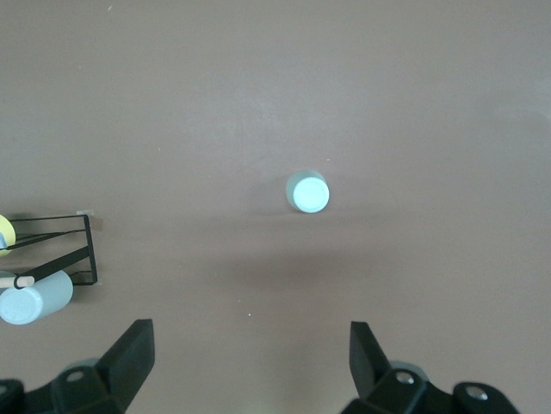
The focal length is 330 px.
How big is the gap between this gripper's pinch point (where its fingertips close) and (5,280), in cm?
45.7

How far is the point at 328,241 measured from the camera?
2.028ft

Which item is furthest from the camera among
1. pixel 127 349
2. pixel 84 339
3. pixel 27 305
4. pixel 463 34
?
pixel 84 339

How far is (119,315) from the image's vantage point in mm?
634

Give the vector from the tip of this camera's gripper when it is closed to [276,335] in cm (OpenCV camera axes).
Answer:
(0.9, 18.5, 47.9)

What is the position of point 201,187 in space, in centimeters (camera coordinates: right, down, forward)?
(-13.8, -3.7, 60.2)

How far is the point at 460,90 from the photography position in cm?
58.1

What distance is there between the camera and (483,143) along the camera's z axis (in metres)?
0.595

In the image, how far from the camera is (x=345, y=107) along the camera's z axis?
1.917 ft

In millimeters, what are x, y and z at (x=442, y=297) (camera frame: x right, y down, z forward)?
(315, 172, 635)

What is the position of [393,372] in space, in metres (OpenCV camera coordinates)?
(0.038, 0.054, 0.108)

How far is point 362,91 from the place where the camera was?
0.581m

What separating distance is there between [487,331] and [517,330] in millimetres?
59

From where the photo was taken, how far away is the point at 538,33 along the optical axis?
1.865ft

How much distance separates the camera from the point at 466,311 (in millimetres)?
639

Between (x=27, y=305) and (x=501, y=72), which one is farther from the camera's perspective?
(x=501, y=72)

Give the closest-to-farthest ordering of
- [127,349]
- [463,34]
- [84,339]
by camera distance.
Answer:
1. [127,349]
2. [463,34]
3. [84,339]

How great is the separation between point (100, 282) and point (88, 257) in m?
0.053

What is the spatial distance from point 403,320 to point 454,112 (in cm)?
39.6

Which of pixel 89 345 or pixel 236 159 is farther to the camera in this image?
pixel 89 345

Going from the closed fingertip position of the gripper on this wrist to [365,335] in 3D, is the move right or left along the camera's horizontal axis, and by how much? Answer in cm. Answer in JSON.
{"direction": "right", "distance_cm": 4.6}

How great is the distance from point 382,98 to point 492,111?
19.8 centimetres

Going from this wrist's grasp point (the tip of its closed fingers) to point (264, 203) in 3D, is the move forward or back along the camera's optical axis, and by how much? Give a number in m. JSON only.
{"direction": "forward", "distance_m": 0.443}

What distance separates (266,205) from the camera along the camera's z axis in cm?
60.8

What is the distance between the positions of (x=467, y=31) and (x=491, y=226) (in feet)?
1.144

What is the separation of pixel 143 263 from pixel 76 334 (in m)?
0.199
